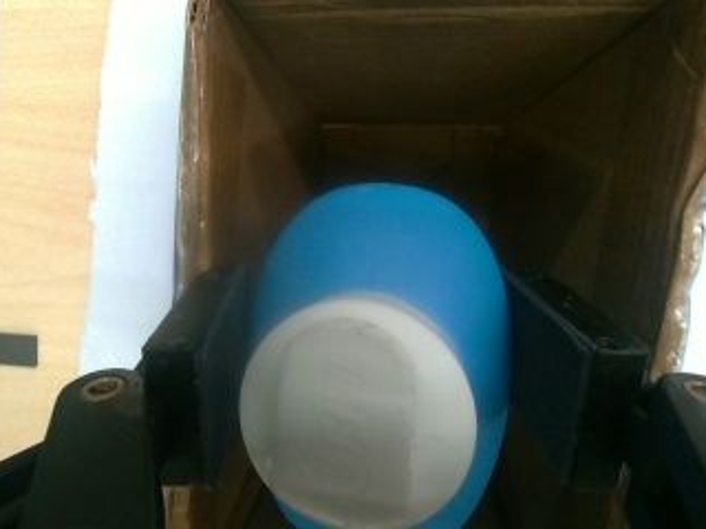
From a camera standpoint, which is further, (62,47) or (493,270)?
(62,47)

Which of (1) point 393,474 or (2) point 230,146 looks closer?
(1) point 393,474

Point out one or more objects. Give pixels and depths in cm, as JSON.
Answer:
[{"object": "blue bottle", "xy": [378, 289], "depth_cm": 7.9}, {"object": "open cardboard box", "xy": [232, 166], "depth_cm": 11.4}]

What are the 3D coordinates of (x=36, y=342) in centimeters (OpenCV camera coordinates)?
(-20.0, 5.0, 28.9)

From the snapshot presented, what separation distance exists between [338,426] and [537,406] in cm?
3.8

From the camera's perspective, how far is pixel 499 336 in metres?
0.09

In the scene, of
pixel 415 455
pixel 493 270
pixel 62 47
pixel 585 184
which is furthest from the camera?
pixel 62 47

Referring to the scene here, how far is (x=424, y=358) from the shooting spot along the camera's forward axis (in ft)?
0.23

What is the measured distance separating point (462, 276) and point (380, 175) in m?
0.17

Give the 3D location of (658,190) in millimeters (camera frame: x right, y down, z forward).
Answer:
(60, -15, 98)

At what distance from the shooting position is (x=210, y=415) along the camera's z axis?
0.244 feet

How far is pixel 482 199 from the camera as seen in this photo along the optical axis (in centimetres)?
24.8

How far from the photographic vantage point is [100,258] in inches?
10.89

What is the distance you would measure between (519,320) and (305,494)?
49mm

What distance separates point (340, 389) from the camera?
7.0 centimetres

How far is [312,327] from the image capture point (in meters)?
0.07

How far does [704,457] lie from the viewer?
0.192 ft

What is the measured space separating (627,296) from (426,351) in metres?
0.04
